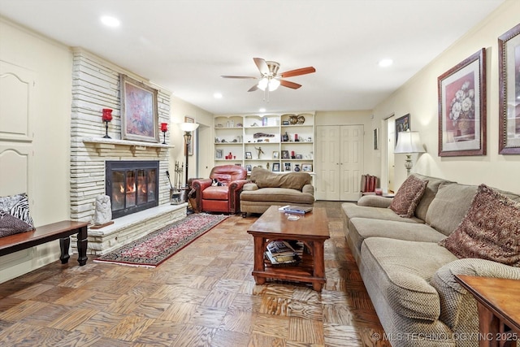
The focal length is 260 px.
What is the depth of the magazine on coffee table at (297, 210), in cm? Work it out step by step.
Edges: (278, 208), (311, 211)
True size ≈ 37.7 cm
Size in the image = √((311 - 278)² + (211 - 208)²) = 33 px
Depth = focal length · true size / size in the image = 260 · 37.7 / 33 = 297.0 cm
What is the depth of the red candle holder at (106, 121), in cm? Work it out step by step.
Edges: (107, 108), (106, 138)
True size ≈ 37.4 cm
Size in the image = √((107 - 106)² + (138 - 108)²) = 30 px
Depth = focal length · true size / size in the image = 260 · 37.4 / 30 = 324.1 cm
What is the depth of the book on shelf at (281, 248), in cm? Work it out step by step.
Edges: (266, 250), (295, 250)
True size ≈ 26.9 cm
Size in the image = 295 - 266 = 29 px
Depth = focal length · true size / size in the image = 260 · 26.9 / 29 = 241.2 cm
